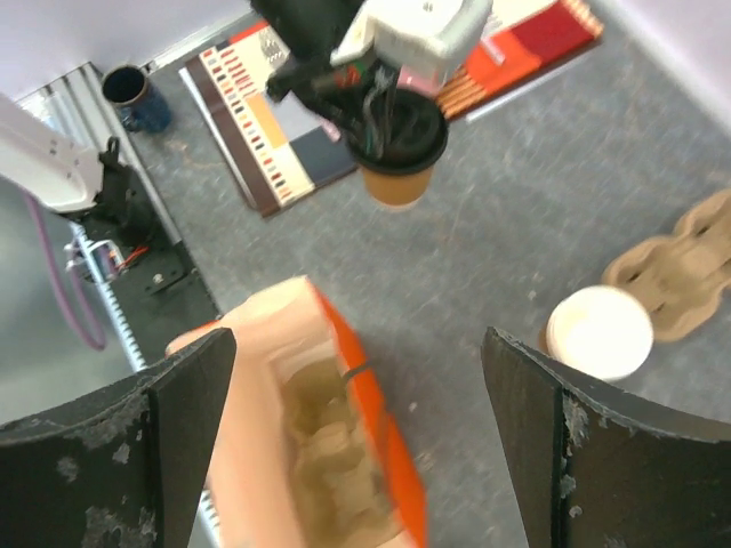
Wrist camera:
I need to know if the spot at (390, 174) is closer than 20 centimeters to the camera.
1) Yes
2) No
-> 2)
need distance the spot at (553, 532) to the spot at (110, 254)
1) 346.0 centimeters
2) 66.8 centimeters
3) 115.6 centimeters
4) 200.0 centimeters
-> 2)
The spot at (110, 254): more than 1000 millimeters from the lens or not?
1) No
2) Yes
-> 1)
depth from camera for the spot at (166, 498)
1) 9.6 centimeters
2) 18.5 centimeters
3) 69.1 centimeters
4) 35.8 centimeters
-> 1)
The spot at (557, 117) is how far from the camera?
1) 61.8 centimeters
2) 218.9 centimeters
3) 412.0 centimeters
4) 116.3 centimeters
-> 1)
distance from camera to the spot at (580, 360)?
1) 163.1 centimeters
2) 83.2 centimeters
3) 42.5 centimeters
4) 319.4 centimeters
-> 3)
